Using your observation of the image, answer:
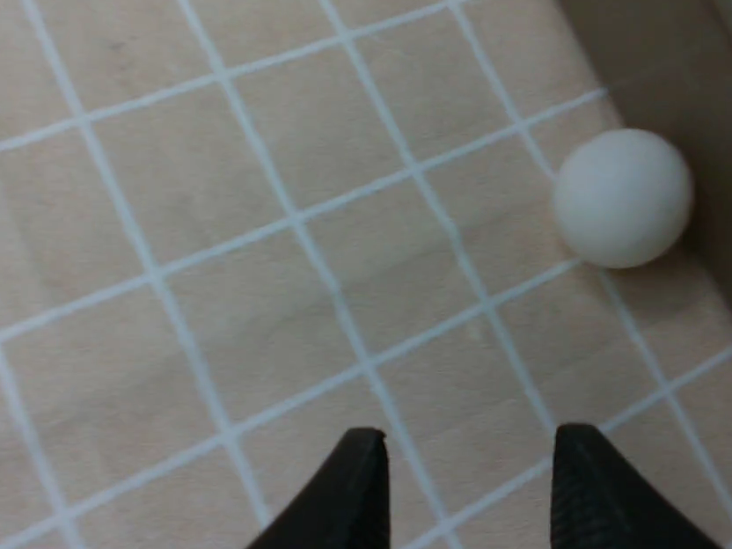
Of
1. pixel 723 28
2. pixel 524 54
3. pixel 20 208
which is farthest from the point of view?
pixel 524 54

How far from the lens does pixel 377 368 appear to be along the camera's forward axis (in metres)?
0.218

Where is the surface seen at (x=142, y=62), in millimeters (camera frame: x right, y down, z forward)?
(-62, -59, 230)

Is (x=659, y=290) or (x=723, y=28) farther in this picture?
(x=659, y=290)

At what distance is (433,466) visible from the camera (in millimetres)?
213

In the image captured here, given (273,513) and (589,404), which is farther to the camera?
(589,404)

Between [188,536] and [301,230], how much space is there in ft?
0.275

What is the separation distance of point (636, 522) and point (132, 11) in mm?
204

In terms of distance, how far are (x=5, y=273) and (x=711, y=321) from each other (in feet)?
0.664

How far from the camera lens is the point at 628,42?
233 millimetres

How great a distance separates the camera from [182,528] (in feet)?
0.641

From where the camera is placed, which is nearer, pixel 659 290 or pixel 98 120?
pixel 98 120

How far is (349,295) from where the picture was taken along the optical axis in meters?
0.223

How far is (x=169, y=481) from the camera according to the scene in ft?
0.650

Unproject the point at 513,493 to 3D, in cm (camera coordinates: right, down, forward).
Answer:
(4.0, 6.0, 21.6)

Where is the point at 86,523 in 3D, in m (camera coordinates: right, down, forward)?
(-0.064, 0.057, 0.191)

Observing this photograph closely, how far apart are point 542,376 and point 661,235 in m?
0.053

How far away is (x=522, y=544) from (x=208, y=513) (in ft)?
0.270

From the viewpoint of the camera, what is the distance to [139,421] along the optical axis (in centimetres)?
20.1

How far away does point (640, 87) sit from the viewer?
9.39 inches

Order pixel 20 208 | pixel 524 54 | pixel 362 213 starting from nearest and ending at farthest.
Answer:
pixel 20 208, pixel 362 213, pixel 524 54

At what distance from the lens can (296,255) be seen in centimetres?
22.3

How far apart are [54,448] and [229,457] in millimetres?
39
